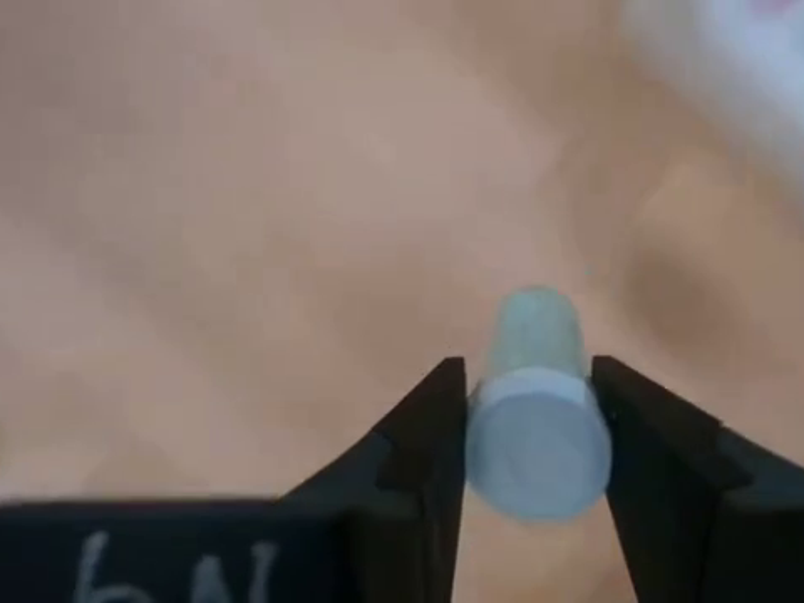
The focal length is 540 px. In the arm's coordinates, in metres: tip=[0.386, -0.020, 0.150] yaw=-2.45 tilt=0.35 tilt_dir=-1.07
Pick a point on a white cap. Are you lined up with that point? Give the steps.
White cap: pixel (540, 439)
Going straight down, the gripper lands at: (534, 395)
Offset right in the image: about -0.003 m
Offset up in the image: about -0.003 m
Image right, in the arm's axes = (cos(yaw), sin(yaw)) = (cos(-2.45), sin(-2.45)) = (-0.770, -0.638)
Image up, in the arm's axes = (-sin(yaw), cos(yaw)) = (0.638, -0.770)
Move = offset right * image right + offset up * image up = -0.003 * (-0.770, -0.638) + (-0.003) * (0.638, -0.770) = (0.000, 0.004) m
Target = tip + move = (0.386, -0.020) + (0.000, 0.004) = (0.386, -0.016) m
Length of the move = sqrt(0.000^2 + 0.004^2) = 0.004 m
Lined up (within 0.02 m)? 0.004 < 0.02, so yes
